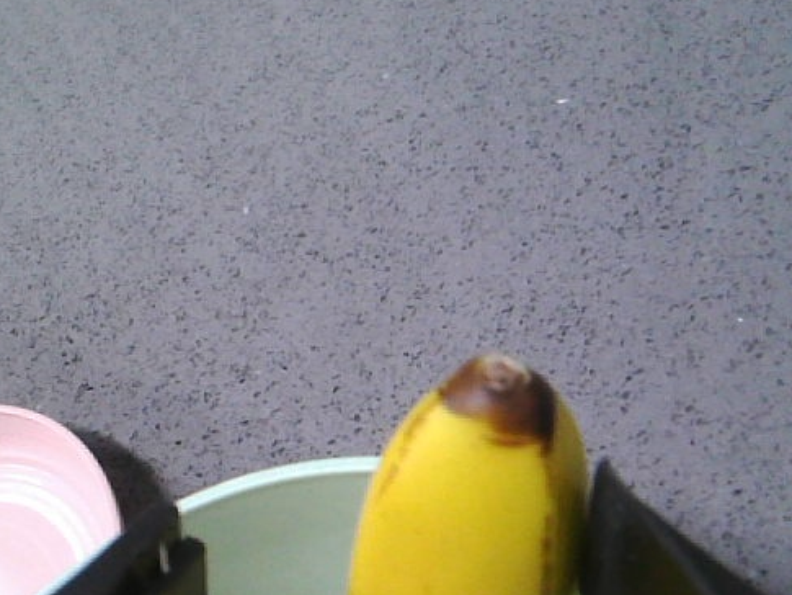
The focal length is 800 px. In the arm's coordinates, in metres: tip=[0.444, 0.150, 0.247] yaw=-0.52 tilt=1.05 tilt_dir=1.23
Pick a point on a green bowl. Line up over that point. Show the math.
Green bowl: at (276, 527)
Going straight down, the gripper lands at: (393, 556)
Gap right in the picture ≈ -0.042 m
Gap up in the picture ≈ 0.033 m
Picture right, in the arm's axes = (cos(yaw), sin(yaw)) = (cos(-0.52), sin(-0.52)) = (0.868, -0.497)
Picture up, in the arm's axes = (-sin(yaw), cos(yaw)) = (0.497, 0.868)
Move = gap right * picture right + gap up * picture up = -0.042 * (0.868, -0.497) + 0.033 * (0.497, 0.868) = (-0.020, 0.050) m
New position = tip + move = (0.444, 0.150) + (-0.020, 0.050) = (0.424, 0.200) m
Distance to move = sqrt((-0.020)^2 + 0.050^2) = 0.054 m
Lined up before the move (within 0.02 m)? 0.054 >= 0.02, so no
